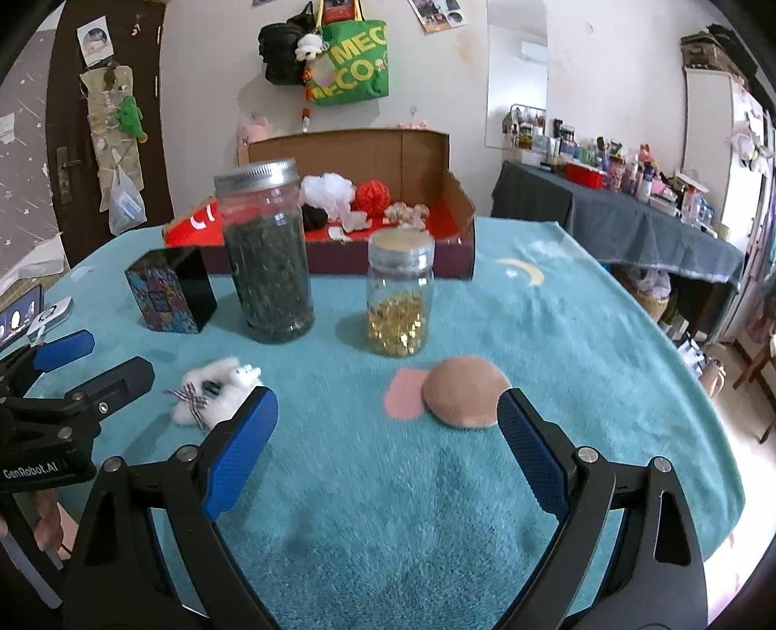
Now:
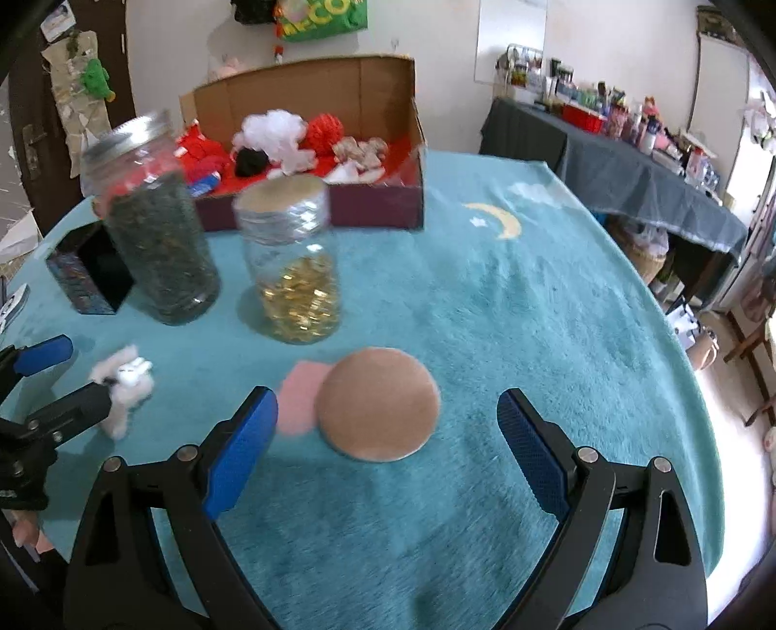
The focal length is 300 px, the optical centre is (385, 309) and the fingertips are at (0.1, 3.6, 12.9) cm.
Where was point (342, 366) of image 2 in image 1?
[439, 369]
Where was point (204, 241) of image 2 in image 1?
[308, 275]
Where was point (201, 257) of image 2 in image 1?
[308, 287]
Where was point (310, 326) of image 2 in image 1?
[408, 343]
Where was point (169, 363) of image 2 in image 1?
[276, 371]
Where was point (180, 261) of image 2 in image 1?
[294, 287]
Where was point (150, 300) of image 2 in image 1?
[252, 320]
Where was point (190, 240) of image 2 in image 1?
[303, 272]
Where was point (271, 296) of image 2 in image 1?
[378, 319]
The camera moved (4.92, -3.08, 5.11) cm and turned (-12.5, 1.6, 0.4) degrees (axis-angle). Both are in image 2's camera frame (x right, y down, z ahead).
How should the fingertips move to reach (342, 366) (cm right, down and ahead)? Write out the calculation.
In image 1: (439, 369)
Lens distortion: small
With the camera's turn undone = (439, 369) rotated by (12.5, -1.6, -0.4) degrees = (430, 302)
Disparity in x = 430 - 342 = 88 px
Pixels from centre = 430 - 385 = 45 px
Depth = (focal length · move right - pixels from centre · move ahead) / disparity = (300 · 4.92 - 45 · 5.11) / 88 = (1476 - 229.95) / 88 = 1246.05 / 88 = 14.2 cm
Right of the camera = (x - centre x) · depth / focal length = (342 - 385) · 14.2 / 300 = -2.0 cm
Down from the camera = (y - centre y) · depth / focal length = (366 - 309) · 14.2 / 300 = 2.7 cm
From the fingertips = (right, down, depth) - fingertips = (-2.0, 2.7, 14.2) - (0.1, 3.6, 12.9) = (-2.1, -0.9, 1.3) cm
If I closed now, would that point be between the fingertips? maybe
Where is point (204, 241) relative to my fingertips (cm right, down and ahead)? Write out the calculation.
In image 1: (308, 275)
Lens distortion: too large to triangulate
Depth by eye ≈ 16.3 cm
Right of the camera ≈ -11.6 cm
Down from the camera ≈ -4.4 cm
From the fingertips = (right, down, depth) - fingertips = (-11.6, -4.4, 16.3) - (0.1, 3.6, 12.9) = (-11.7, -8.0, 3.4) cm
If I closed now, would that point be between the fingertips? no
